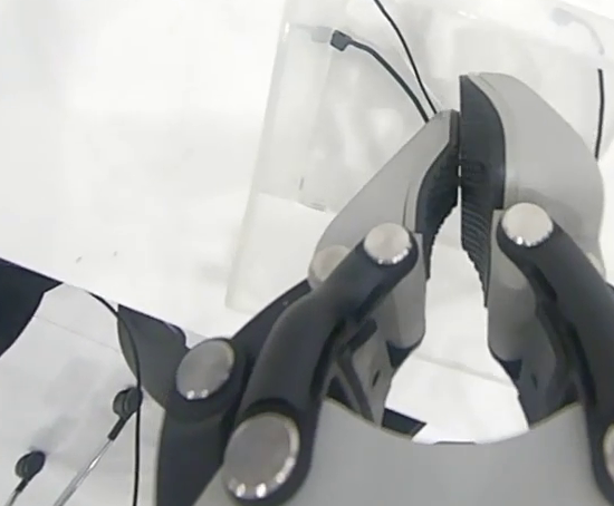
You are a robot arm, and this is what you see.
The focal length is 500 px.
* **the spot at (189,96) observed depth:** 15.5 cm.
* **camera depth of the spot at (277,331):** 8.5 cm.
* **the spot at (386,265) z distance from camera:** 8.7 cm.
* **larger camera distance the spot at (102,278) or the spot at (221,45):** The spot at (102,278).
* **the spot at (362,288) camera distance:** 8.6 cm.
